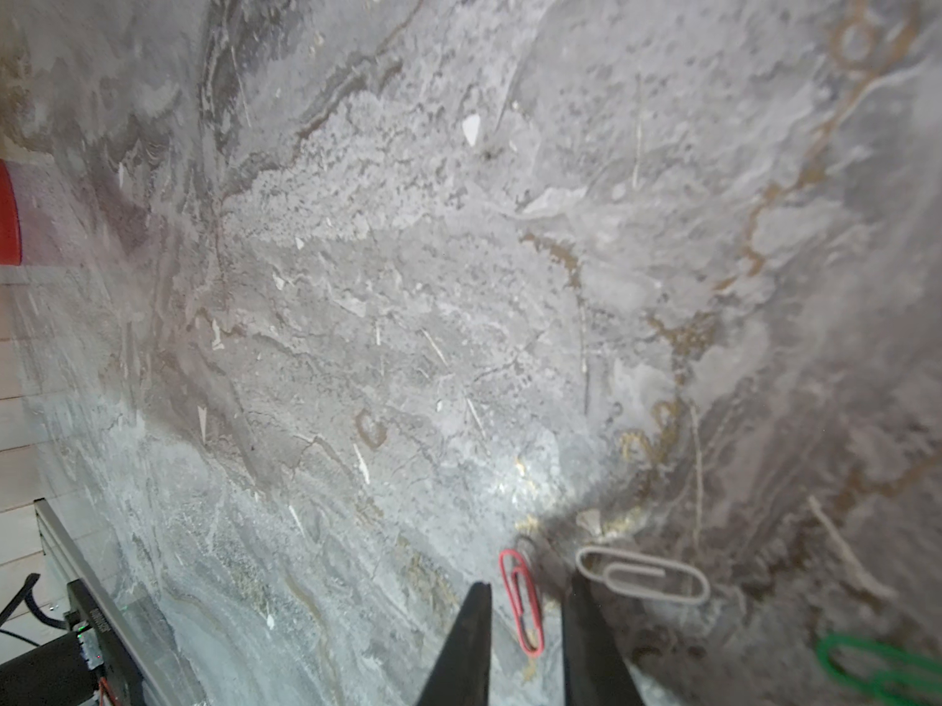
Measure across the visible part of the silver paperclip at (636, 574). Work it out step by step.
Actual span ~ 2.9 cm
Opposite edges: (576, 562), (709, 590)
Span in the image = sqrt((709 - 576)**2 + (590 - 562)**2) = 136 px
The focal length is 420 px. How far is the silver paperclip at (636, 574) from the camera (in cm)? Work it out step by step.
Depth = focal length * actual span / span in the image = 420 * 2.9 / 136 = 9.0 cm
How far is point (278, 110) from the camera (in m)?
0.14
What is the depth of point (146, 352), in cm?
23.9
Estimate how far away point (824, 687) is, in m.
0.07
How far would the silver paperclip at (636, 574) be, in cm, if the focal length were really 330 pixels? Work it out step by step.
Depth = focal length * actual span / span in the image = 330 * 2.9 / 136 = 7.0 cm
